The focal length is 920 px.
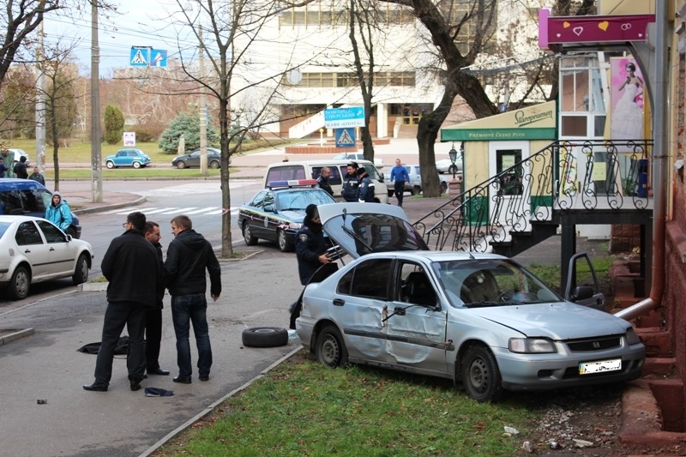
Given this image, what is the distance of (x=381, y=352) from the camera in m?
9.88

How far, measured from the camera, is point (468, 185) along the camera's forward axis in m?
27.0

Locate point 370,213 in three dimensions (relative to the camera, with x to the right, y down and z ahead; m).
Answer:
(0.38, -0.20, 12.49)

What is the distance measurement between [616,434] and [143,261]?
4.90 meters

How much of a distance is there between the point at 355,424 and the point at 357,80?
32687mm

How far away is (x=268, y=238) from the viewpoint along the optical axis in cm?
2372

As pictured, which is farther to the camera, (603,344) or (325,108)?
(325,108)

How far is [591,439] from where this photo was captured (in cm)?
764

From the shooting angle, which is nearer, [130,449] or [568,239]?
[130,449]

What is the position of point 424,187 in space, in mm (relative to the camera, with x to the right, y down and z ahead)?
(3571, -1795, 39906)

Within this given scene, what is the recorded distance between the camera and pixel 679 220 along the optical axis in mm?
10766

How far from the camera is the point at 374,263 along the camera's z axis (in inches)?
407

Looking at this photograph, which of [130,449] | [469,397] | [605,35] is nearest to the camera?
[130,449]

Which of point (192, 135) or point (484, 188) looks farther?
point (192, 135)

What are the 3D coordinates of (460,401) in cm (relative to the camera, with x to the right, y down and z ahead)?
(112, 166, 879)

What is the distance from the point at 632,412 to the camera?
787 centimetres

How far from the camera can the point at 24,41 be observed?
50.5ft

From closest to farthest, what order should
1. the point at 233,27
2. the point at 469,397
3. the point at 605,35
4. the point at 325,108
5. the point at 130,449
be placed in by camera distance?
the point at 130,449 → the point at 469,397 → the point at 605,35 → the point at 233,27 → the point at 325,108

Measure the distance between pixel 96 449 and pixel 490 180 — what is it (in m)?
8.72

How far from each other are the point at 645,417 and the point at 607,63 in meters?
12.4

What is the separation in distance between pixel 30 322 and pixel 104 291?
320 centimetres

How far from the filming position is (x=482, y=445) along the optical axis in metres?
7.39

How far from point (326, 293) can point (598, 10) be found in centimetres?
1182
